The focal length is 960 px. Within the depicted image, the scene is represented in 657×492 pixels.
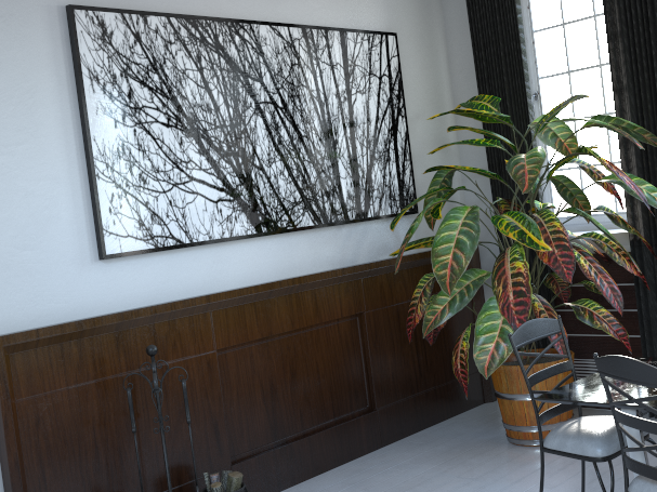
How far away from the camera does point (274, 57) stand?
582cm

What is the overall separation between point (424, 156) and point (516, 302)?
205 centimetres

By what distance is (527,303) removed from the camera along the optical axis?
16.5 feet

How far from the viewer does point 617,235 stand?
6.27 meters

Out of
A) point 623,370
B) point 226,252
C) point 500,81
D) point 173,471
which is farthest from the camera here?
point 500,81

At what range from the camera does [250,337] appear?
5.55 meters

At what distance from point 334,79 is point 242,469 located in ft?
8.24

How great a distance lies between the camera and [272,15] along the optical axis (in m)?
5.87

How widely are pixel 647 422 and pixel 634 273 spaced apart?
2.51 metres

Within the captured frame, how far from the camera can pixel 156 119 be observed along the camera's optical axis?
516 cm

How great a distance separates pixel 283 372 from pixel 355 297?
755mm

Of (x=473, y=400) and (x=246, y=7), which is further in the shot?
(x=473, y=400)

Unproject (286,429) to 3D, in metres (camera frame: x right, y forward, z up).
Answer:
(-0.25, 5.77, -1.10)

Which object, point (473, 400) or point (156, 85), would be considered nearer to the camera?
point (156, 85)

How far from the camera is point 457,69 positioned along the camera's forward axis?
7.13 m

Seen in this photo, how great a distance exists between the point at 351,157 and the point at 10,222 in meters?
2.40

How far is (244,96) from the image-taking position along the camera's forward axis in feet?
18.4

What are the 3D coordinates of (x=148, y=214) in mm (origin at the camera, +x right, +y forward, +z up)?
(-939, 5087, 165)

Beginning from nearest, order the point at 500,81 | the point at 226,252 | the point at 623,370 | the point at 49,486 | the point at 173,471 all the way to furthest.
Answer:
the point at 623,370 < the point at 49,486 < the point at 173,471 < the point at 226,252 < the point at 500,81

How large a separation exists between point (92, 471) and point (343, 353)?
192 cm

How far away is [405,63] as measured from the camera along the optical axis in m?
6.80

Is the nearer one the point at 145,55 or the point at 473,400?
the point at 145,55

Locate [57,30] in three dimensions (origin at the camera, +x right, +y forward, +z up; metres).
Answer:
(-1.33, 4.80, 1.06)
